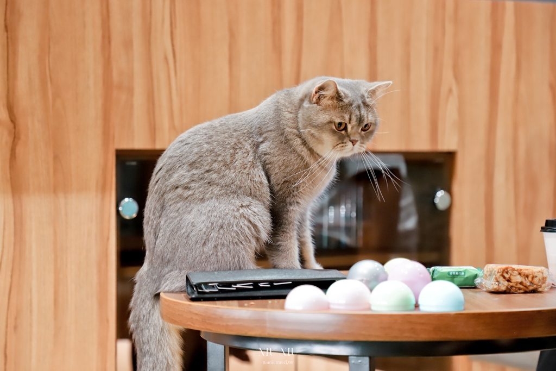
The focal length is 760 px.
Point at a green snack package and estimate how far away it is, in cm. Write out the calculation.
Pixel: (456, 275)
Endpoints: (429, 272), (481, 275)
Span in pixels = sqrt((481 - 429)^2 + (275 - 272)^2) = 52 px
Actual span: about 8.0 cm
Distance = focal length * actual span / span in pixels = 760 * 8.0 / 52 = 116.9 cm
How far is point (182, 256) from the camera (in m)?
1.220
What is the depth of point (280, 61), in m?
1.704
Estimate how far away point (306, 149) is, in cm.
134.8
